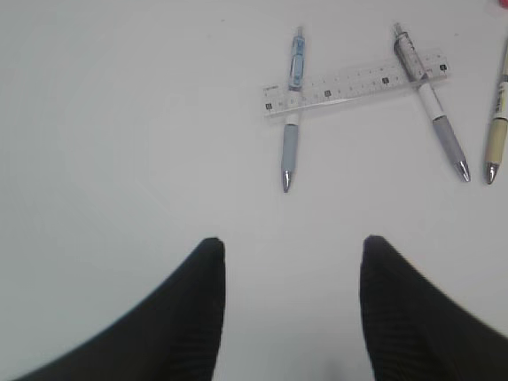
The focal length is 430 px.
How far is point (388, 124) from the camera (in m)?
0.363
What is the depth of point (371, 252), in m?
0.106
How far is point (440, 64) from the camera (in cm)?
36.9
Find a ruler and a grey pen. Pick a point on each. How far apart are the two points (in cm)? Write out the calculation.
Ruler: pixel (349, 83), depth ~ 36.4 cm
Grey pen: pixel (404, 50), depth ~ 37.6 cm
Gap in the image plane ~ 5.7 cm
Depth gap = 37.6 - 36.4 = 1.2 cm
Total distance = sqrt(gap in the image plane**2 + depth gap**2) = sqrt(5.7**2 + 1.2**2) = 5.8 cm
